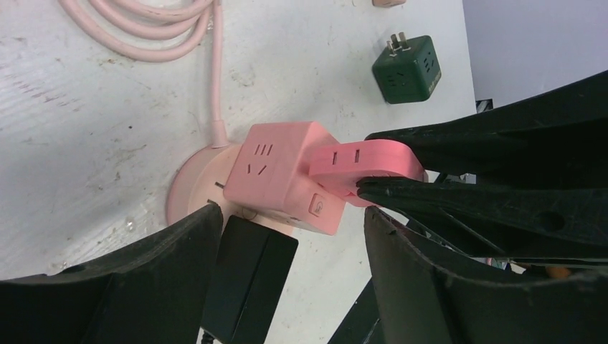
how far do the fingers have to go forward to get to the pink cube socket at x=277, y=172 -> 36 millimeters or so.
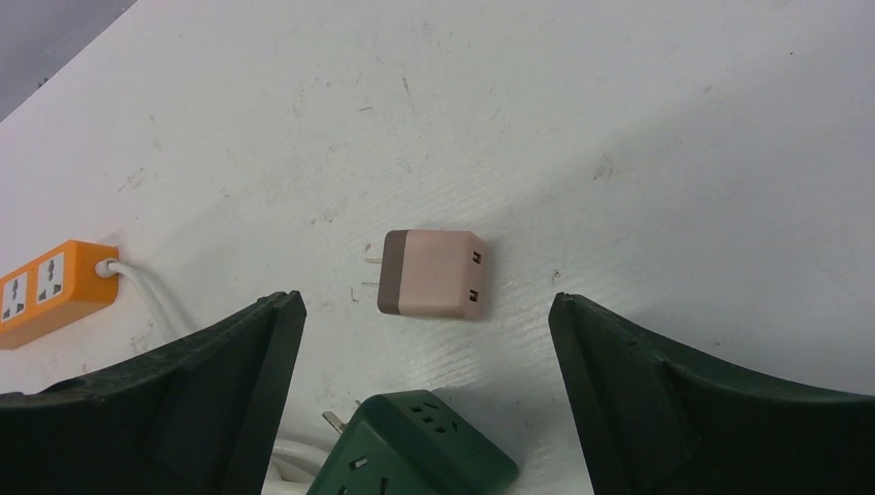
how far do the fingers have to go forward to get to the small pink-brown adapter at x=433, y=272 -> 41 millimeters or so.
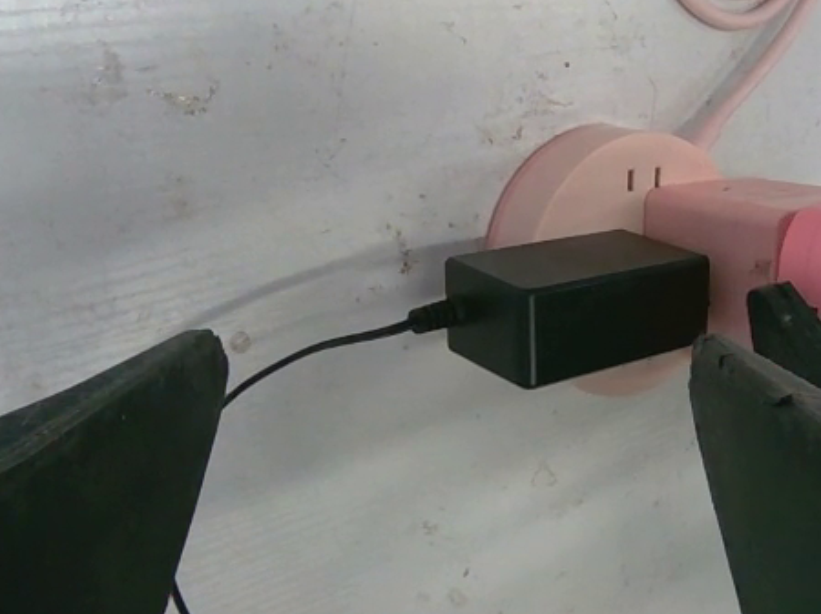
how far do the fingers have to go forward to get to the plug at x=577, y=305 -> 49 millimeters or so.
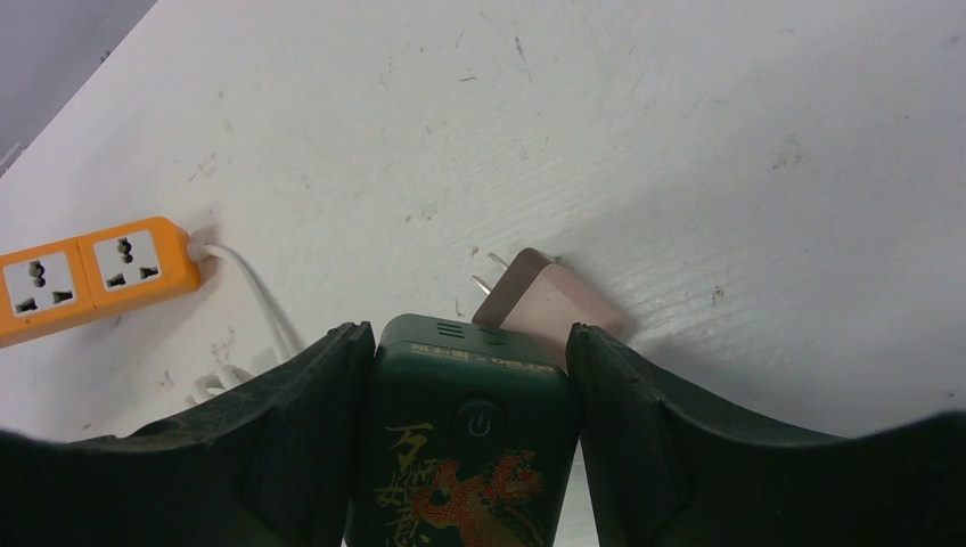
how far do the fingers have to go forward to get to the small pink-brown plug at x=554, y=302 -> 26 millimeters or so.
